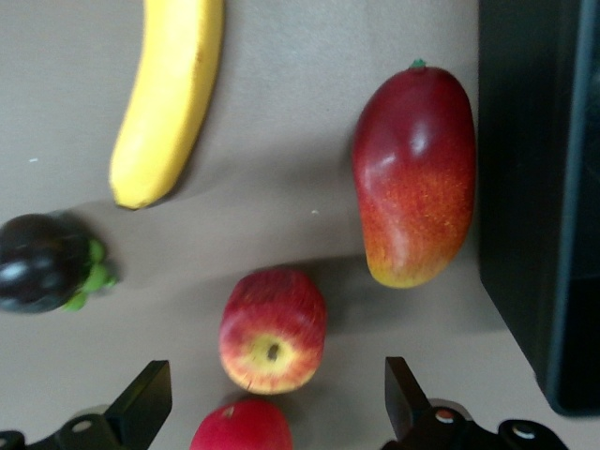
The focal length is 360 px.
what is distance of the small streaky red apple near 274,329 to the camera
20.0 centimetres
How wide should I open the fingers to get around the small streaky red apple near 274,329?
6.1 centimetres
